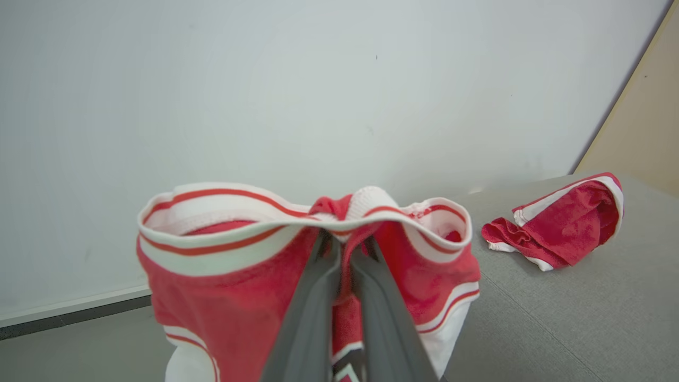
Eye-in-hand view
Quick one: depth of the point at (205, 27)? Roughly is fine.
Around 417 mm
Quick one: depth of the point at (124, 185)? Roughly is fine.
Around 482 mm
Quick one: depth of the point at (444, 167)? Roughly is fine.
Around 888 mm
Quick one: depth of the point at (114, 96)? Roughly is fine.
Around 408 mm
Quick one: depth of the point at (574, 267)? Roughly is fine.
Around 424 mm
